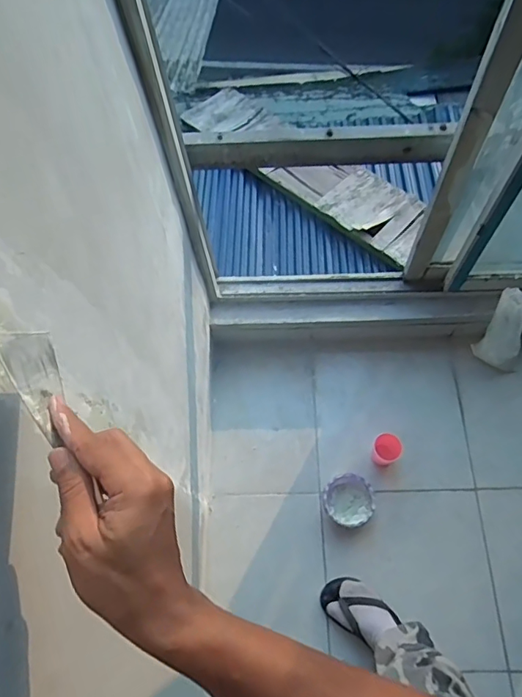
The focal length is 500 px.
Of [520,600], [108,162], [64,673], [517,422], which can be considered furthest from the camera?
[517,422]

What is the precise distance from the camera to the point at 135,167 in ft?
2.336

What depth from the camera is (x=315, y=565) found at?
123.9 cm

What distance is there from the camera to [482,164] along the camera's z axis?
993mm

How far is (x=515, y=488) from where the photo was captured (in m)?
1.311

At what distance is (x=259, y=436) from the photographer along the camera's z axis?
4.543 feet

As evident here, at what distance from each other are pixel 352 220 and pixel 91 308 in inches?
85.49

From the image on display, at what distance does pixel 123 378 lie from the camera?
0.627 metres

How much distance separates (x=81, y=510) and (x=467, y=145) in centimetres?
94.0

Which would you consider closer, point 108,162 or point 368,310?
point 108,162

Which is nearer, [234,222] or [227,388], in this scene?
[227,388]

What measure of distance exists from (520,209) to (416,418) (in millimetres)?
822

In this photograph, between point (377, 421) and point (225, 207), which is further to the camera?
point (225, 207)

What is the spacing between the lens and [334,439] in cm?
137.9

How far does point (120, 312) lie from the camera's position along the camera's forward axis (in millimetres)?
619

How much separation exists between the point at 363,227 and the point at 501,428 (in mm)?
1405

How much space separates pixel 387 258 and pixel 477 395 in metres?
1.182

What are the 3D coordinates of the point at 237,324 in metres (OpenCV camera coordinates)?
(-0.065, -0.067, 1.407)

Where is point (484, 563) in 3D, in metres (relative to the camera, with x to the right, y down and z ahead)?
(0.553, 0.533, 1.239)

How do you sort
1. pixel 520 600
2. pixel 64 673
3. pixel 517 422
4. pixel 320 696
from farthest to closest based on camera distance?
pixel 517 422 > pixel 520 600 > pixel 64 673 > pixel 320 696

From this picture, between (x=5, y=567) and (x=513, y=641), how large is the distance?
4.075 ft

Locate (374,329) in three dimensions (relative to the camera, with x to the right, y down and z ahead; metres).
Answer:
(0.325, -0.054, 1.436)

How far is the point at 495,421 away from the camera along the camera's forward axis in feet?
4.448
